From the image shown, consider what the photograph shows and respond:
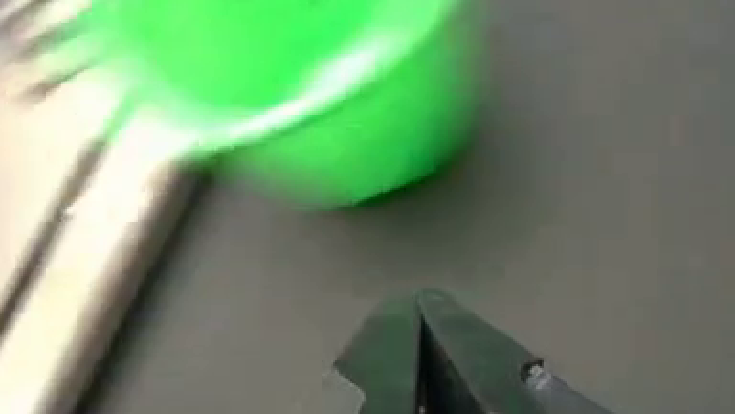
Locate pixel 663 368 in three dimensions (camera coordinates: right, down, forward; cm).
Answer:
(12.7, 6.9, 26.5)

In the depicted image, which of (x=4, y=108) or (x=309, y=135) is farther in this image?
(x=4, y=108)

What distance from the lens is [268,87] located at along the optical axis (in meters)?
0.332

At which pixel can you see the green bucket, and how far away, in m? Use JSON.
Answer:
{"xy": [297, 23], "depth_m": 0.334}

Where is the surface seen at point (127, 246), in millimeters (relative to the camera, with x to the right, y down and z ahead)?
(-151, 25, 387)

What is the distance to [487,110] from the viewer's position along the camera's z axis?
0.344 m

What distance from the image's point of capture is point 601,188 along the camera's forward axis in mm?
305

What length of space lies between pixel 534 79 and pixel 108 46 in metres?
0.217

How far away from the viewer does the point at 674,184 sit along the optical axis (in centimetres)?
29.3

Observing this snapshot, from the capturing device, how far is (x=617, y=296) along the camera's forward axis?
283mm

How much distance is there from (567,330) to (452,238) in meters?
0.073

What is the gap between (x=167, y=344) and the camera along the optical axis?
35.9 cm

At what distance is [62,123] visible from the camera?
1.535 feet

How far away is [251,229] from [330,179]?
0.100 meters

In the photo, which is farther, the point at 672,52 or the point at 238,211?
the point at 238,211

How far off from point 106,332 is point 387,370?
1.082ft

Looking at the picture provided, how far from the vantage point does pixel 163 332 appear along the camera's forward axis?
0.364 meters

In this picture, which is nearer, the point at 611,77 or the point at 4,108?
the point at 611,77
